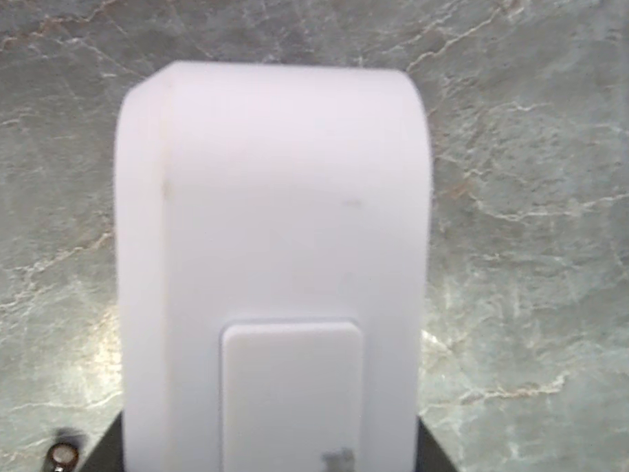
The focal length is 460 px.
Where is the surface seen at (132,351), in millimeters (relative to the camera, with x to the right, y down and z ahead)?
(-25, 14, 62)

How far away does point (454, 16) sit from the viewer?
137 mm

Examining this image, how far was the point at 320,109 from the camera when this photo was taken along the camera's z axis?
6.1 centimetres

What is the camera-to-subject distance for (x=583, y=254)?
16.2cm

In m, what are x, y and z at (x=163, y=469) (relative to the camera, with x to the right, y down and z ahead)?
(-0.021, 0.029, 0.065)

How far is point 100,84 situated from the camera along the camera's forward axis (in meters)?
0.126

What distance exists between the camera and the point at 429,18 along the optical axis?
13.6 centimetres

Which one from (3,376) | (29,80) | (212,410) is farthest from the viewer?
(3,376)

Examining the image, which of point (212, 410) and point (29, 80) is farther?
point (29, 80)

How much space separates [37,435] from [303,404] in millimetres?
131

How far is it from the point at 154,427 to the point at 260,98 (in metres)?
0.044

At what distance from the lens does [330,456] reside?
6.9 centimetres

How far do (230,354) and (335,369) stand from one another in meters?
0.014

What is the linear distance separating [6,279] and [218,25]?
99 millimetres

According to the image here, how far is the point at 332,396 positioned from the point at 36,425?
0.433 feet

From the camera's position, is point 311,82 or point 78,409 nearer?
point 311,82

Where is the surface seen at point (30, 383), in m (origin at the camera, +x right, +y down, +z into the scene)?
(-0.093, 0.045, 0.147)

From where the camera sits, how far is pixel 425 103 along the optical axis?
0.466 feet

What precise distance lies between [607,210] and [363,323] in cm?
12.8

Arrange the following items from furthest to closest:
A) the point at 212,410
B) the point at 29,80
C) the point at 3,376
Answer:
the point at 3,376 > the point at 29,80 > the point at 212,410

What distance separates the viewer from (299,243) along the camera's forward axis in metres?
0.061

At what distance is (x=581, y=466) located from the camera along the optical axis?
18.3 cm

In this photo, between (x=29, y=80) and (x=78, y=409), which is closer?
(x=29, y=80)
